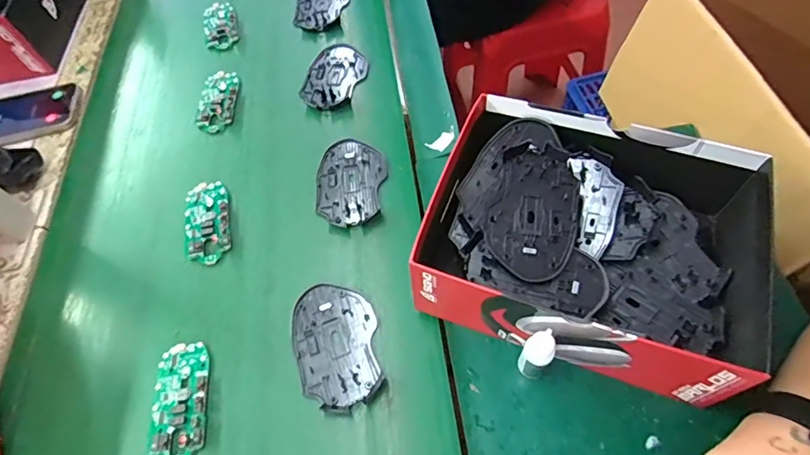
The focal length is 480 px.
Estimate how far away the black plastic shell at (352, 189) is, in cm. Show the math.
Opposite edges: (352, 138), (352, 227)
True size: about 9.4 cm
Size in pixels = 227 - 138 = 89 px
Distance from the camera = focal length * true size / size in pixels = 480 * 9.4 / 89 = 50.7 cm
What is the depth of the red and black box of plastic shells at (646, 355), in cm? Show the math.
Opposite edges: (411, 248), (770, 326)
True size: about 31.0 cm
Size in pixels = sqrt((770 - 411)^2 + (326 - 248)^2) = 367 px
Distance from the camera = focal length * true size / size in pixels = 480 * 31.0 / 367 = 40.5 cm
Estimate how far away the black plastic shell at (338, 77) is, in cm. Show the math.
Opposite edges: (355, 48), (310, 107)
True size: about 9.2 cm
Size in pixels = sqrt((355 - 310)^2 + (107 - 48)^2) = 74 px
Distance from the camera = focal length * true size / size in pixels = 480 * 9.2 / 74 = 59.7 cm
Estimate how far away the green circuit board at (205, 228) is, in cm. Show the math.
Opposite edges: (205, 182), (209, 265)
True size: about 8.7 cm
Size in pixels = sqrt((209 - 205)^2 + (265 - 182)^2) = 83 px
Distance from the camera = focal length * true size / size in pixels = 480 * 8.7 / 83 = 50.3 cm
